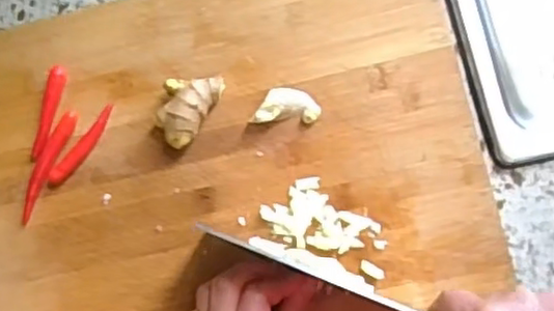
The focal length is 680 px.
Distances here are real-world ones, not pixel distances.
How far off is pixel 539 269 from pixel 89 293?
310mm

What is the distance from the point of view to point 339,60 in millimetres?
478

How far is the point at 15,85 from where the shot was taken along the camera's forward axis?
48.2 centimetres

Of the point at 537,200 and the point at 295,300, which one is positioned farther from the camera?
the point at 537,200

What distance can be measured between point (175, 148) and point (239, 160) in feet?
0.147

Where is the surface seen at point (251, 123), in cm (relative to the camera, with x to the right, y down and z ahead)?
(-1.8, -2.2, 47.7)

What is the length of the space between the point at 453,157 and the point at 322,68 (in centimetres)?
10.5

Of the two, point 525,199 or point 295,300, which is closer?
point 295,300

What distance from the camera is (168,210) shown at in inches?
18.62

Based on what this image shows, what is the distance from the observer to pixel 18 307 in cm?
47.0

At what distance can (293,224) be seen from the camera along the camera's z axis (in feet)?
1.534

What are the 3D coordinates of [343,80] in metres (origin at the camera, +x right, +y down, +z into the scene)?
(0.045, -0.051, 0.477)

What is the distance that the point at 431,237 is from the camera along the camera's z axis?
46.9 cm

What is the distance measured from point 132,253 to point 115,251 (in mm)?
12

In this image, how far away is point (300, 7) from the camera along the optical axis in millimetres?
480

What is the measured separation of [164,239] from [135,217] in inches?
1.03

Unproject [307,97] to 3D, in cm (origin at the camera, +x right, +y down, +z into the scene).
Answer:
(2.0, -3.9, 47.4)

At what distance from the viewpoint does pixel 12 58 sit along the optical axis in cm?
48.2

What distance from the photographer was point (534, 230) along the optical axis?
49.3 centimetres

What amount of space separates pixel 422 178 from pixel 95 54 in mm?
242
